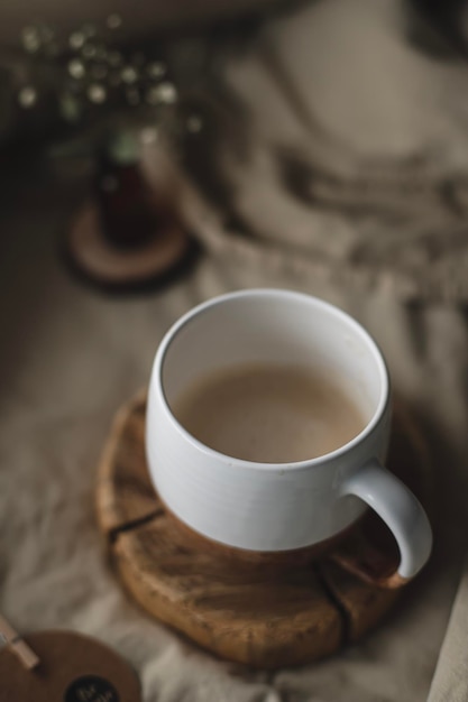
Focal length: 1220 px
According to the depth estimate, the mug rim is 48 centimetres from the camera.
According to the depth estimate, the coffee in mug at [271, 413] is 50 centimetres from the camera.
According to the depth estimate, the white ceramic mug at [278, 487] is 42 centimetres from the camera.
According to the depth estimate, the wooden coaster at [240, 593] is 47 centimetres from the camera.
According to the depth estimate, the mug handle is 42 centimetres from the camera.
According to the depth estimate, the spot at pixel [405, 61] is 62 centimetres from the camera.
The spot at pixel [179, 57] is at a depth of 66 centimetres.
